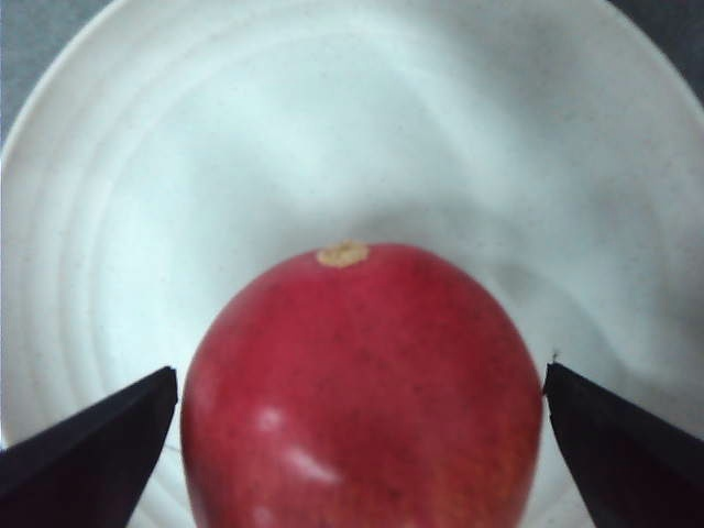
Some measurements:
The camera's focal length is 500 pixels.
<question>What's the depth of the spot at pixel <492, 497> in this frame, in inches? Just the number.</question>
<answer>3.3</answer>
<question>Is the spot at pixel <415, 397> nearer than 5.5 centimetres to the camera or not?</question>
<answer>No.</answer>
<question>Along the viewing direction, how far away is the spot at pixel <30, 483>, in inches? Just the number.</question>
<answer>2.9</answer>
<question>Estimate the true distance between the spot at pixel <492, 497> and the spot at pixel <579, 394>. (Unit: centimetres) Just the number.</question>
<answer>3.4</answer>
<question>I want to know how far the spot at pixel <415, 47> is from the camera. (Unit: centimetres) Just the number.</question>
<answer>14.2</answer>
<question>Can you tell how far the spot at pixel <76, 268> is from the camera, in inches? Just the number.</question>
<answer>6.2</answer>
